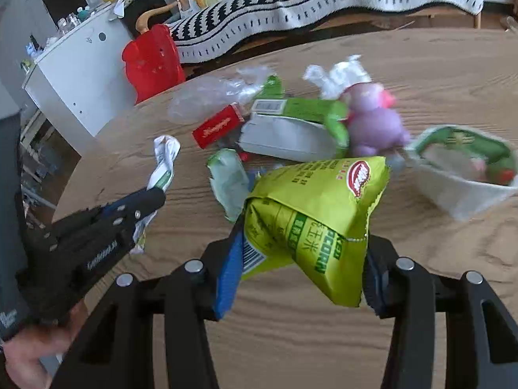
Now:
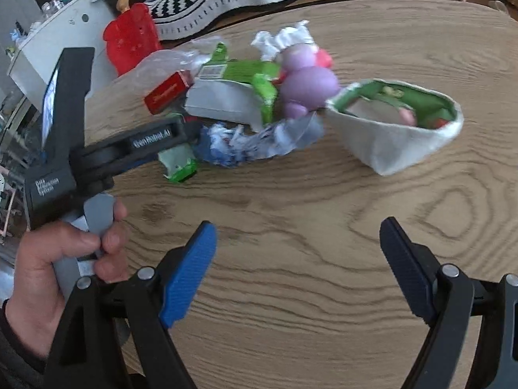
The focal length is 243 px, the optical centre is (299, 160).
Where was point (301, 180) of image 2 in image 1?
[376, 221]
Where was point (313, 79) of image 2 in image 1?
[382, 121]
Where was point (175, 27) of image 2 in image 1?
[197, 51]
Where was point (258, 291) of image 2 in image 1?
[342, 331]
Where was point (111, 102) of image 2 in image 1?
[139, 128]
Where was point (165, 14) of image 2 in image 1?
[186, 37]
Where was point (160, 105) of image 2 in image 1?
[211, 139]
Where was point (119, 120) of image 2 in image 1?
[152, 149]
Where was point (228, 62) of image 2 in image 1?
[286, 97]
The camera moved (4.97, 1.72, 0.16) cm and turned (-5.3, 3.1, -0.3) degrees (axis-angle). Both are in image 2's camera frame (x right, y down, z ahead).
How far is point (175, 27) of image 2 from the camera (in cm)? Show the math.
In image 1: (197, 51)
Lens distortion: too large to triangulate
Depth by eye ≈ 86.1 cm
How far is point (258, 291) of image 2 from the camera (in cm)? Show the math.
In image 1: (342, 331)
Lens distortion: too large to triangulate
Depth by eye ≈ 14.8 cm
